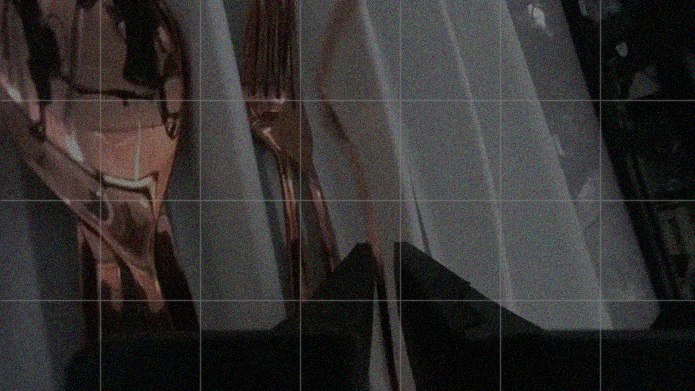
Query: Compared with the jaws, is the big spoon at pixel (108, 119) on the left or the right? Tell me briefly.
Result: Left, no doubt.
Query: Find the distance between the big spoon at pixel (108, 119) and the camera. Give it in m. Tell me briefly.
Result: Approximately 0.088 m.
